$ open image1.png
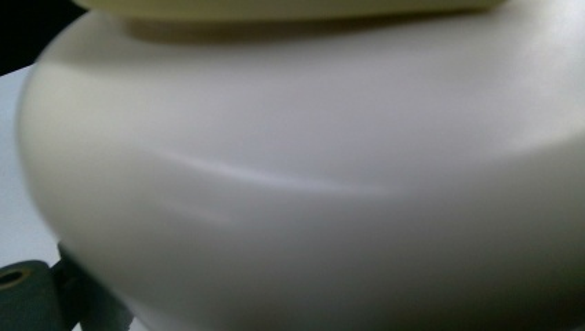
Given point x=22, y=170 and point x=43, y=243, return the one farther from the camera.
point x=22, y=170
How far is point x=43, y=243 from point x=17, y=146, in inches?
4.5
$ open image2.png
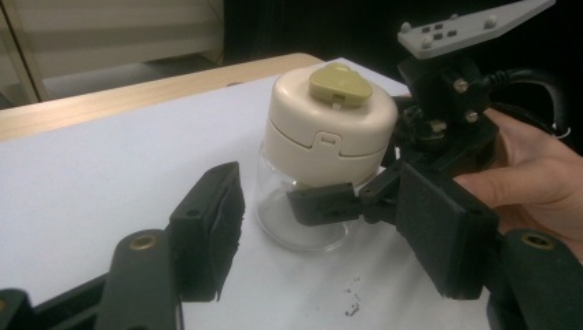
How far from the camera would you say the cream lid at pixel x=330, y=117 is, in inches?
6.1
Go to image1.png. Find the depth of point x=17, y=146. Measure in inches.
8.7
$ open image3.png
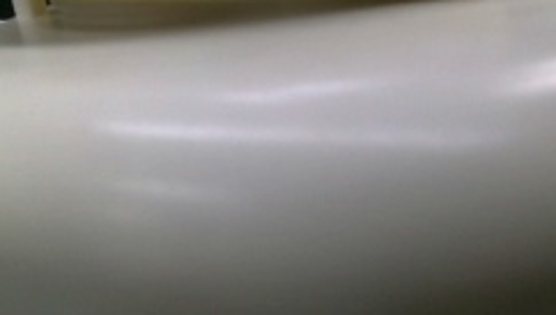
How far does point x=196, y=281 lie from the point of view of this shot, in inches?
2.0
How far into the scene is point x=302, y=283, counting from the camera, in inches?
2.0
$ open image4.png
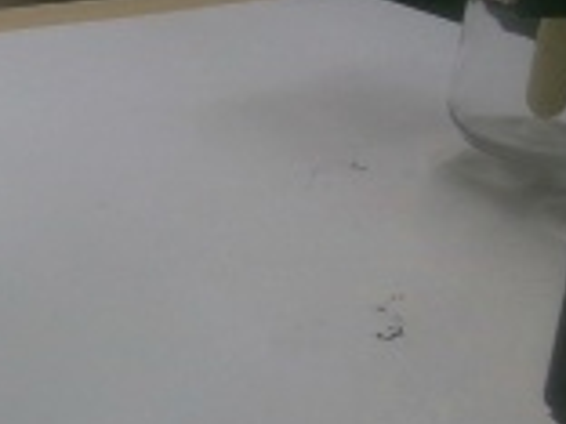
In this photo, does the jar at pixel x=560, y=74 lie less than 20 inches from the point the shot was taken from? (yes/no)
yes
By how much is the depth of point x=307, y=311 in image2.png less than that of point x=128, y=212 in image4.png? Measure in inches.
4.4
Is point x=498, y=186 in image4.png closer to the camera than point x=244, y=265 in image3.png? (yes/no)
no
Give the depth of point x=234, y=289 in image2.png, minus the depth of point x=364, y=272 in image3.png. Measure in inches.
5.6
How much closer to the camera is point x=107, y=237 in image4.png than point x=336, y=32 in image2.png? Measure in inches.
23.7
